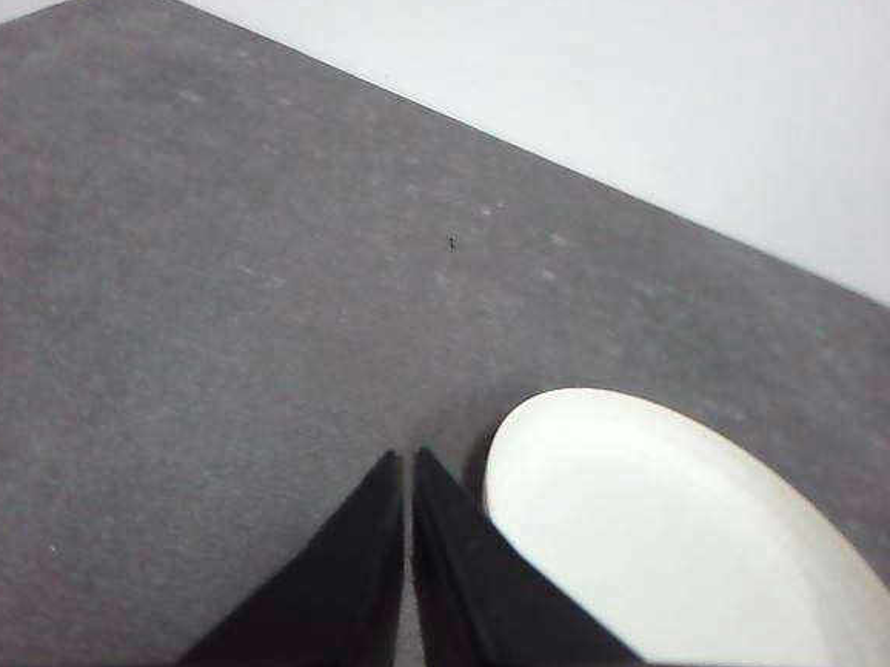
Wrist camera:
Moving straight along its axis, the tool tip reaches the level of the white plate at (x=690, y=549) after 6.1 inches.
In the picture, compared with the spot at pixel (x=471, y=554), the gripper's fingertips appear higher.
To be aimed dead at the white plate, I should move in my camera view down.
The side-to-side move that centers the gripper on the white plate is 5.0 inches to the right.
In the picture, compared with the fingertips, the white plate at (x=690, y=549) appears lower.
